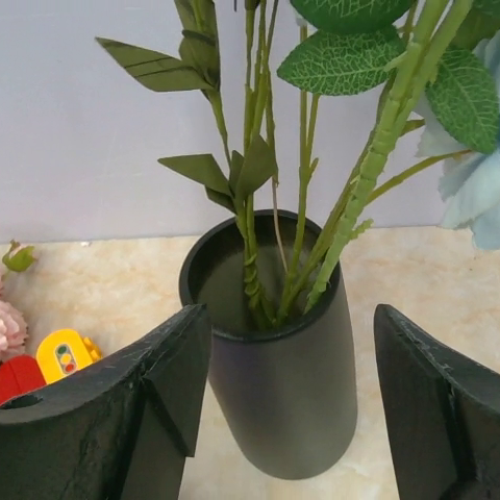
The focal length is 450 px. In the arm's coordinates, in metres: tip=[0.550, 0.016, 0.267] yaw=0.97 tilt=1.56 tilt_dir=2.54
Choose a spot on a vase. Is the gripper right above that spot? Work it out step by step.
Vase: at (280, 369)
Going straight down, the gripper lands at: (317, 485)
Gap right in the picture ≈ -0.008 m
Gap up in the picture ≈ 0.007 m
Picture right, in the arm's axes = (cos(yaw), sin(yaw)) = (cos(0.97), sin(0.97)) = (0.565, 0.825)
Picture up, in the arm's axes = (-sin(yaw), cos(yaw)) = (-0.825, 0.565)
Move = gap right × picture right + gap up × picture up = -0.008 × (0.565, 0.825) + 0.007 × (-0.825, 0.565) = (-0.010, -0.003) m
Target = tip + move = (0.550, 0.016) + (-0.010, -0.003) = (0.540, 0.013) m
Distance to move = √((-0.010)² + (-0.003)²) = 0.010 m
Lined up (within 0.02 m)? 0.010 < 0.02, so yes
